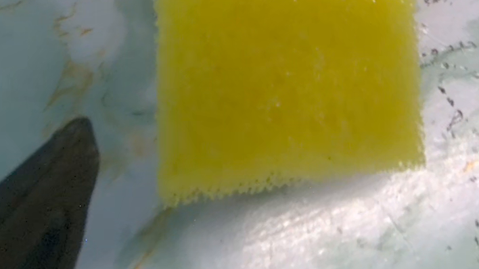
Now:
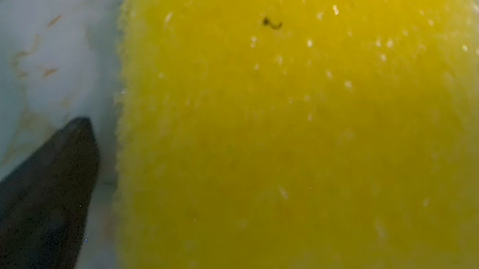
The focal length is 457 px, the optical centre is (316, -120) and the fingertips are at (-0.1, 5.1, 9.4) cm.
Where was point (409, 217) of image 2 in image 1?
[363, 117]
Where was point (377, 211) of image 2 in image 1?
[342, 113]
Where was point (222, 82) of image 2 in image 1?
[232, 27]
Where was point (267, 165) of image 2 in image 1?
[265, 84]
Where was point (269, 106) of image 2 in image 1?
[266, 43]
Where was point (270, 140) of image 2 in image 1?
[267, 66]
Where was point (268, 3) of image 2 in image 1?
out of view
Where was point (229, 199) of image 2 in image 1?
[238, 108]
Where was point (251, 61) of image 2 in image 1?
[253, 12]
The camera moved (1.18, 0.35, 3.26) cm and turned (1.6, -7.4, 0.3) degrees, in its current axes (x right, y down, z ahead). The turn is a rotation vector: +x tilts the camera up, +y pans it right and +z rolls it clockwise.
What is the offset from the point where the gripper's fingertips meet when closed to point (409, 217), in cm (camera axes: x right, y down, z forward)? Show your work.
In image 1: (363, 117)
Lens distortion: small
With the camera's turn undone = (363, 117) rotated by (-1.6, 7.4, -0.3) degrees = (426, 139)
Parallax in y = 139 − 217 = -78 px
Pixels from centre = 139 − (-120) = 259 px
Depth = (focal length × move down − pixels from centre × move ahead) / parallax = (457 × 0.35 − 259 × 3.26) / (-78) = (159.95 − 844.34) / (-78) = -684.39 / (-78) = 8.8 cm
Right of the camera ≈ 1.8 cm
Down from the camera ≈ 6.1 cm
Offset = (right, down, depth) − fingertips = (1.8, 6.1, 8.8) − (-0.1, 5.1, 9.4) = (1.9, 1.0, -0.6) cm
Is that point where the fingertips would close? yes
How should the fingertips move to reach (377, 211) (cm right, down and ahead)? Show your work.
In image 1: (342, 113)
Lens distortion: small
With the camera's turn undone = (342, 113) rotated by (-1.6, 7.4, -0.3) degrees = (404, 133)
Parallax in y = 133 − 211 = -78 px
Pixels from centre = 133 − (-120) = 253 px
Depth = (focal length × move down − pixels from centre × move ahead) / parallax = (457 × 0.35 − 253 × 3.26) / (-78) = (159.95 − 824.78) / (-78) = -664.83 / (-78) = 8.5 cm
Right of the camera ≈ 1.1 cm
Down from the camera ≈ 5.8 cm
Offset = (right, down, depth) − fingertips = (1.1, 5.8, 8.5) − (-0.1, 5.1, 9.4) = (1.2, 0.7, -0.9) cm
Is that point where the fingertips would close? yes
